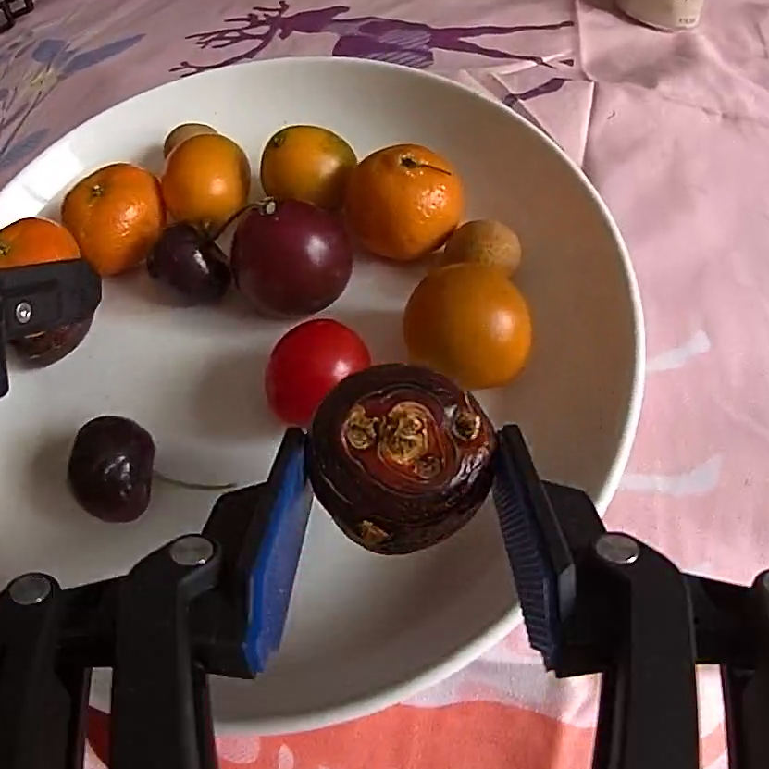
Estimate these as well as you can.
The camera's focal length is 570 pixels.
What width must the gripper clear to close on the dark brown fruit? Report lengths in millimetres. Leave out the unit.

38

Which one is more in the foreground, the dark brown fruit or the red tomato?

dark brown fruit

